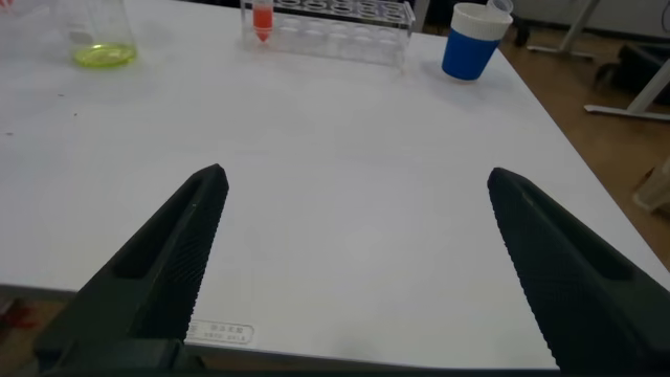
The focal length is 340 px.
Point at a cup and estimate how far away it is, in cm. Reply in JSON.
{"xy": [479, 21], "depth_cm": 43.2}
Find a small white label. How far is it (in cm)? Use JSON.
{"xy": [233, 334], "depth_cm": 21.4}
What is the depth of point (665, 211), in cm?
146.6
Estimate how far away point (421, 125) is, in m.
0.411
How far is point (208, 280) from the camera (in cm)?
23.9
